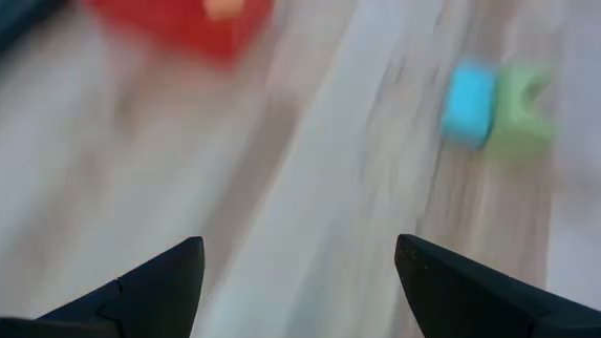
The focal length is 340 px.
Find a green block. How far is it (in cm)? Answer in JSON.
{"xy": [522, 129], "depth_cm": 21.6}
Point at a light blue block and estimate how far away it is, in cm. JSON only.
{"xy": [469, 99], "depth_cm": 23.5}
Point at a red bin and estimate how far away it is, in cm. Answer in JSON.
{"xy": [173, 21], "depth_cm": 24.6}
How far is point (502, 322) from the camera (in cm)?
6.4
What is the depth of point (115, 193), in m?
0.212
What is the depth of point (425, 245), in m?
0.096
